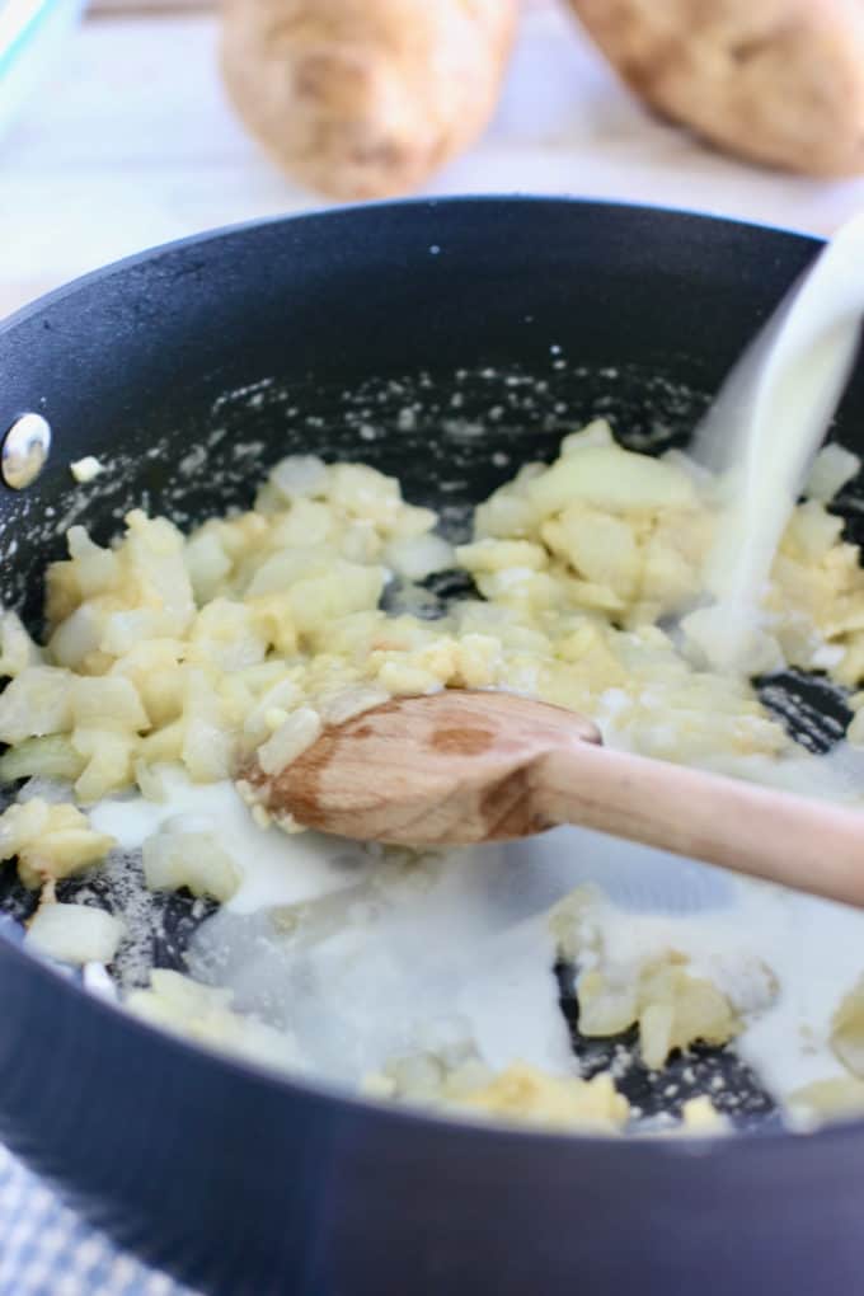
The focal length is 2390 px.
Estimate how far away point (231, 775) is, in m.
0.428
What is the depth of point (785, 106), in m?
0.559
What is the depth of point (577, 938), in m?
0.405
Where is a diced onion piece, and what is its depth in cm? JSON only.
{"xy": [75, 933], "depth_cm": 40.2}
